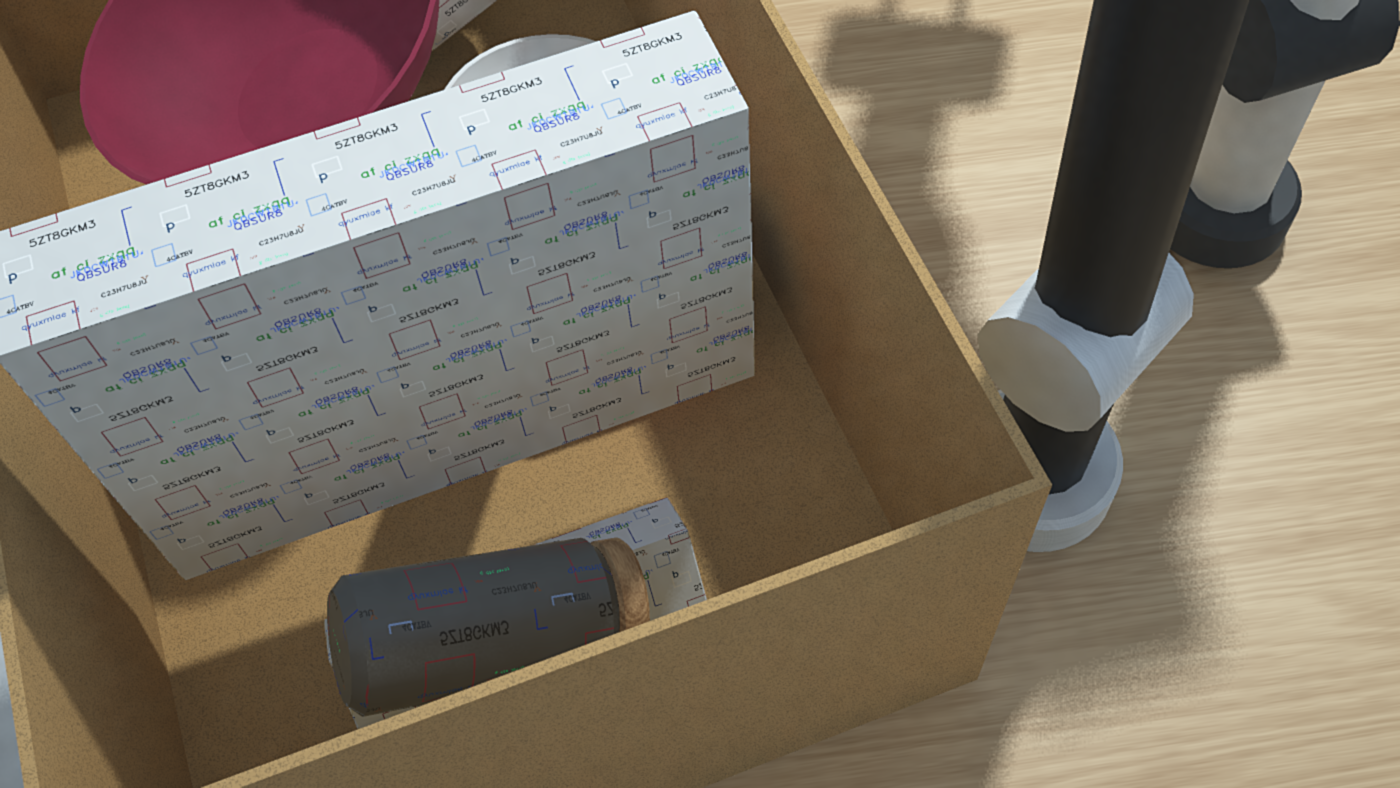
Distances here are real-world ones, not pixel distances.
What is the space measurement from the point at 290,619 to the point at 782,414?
0.29 meters

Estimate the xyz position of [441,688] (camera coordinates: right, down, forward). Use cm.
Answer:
(-11.6, 13.2, 66.7)

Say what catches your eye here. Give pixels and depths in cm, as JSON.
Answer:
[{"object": "box", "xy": [396, 296], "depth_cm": 58.6}]

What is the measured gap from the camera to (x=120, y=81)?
30.47 inches

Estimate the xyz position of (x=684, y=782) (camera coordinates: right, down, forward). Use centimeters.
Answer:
(-0.8, 19.1, 73.4)

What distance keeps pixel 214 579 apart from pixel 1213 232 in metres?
0.61

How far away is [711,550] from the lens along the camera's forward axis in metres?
0.82

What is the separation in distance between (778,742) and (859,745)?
50 millimetres

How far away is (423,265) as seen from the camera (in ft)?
1.89

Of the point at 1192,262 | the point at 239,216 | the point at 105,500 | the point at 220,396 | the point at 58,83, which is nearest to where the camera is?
the point at 239,216

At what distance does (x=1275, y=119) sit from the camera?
0.82 metres

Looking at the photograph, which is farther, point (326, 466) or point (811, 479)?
point (811, 479)

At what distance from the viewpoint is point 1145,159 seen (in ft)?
1.86

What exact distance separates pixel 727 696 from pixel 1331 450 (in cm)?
40.7

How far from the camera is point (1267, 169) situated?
0.85 meters

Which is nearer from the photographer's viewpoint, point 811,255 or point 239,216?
point 239,216

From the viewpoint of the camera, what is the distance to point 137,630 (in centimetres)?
75.5

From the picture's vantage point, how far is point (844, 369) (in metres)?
0.81
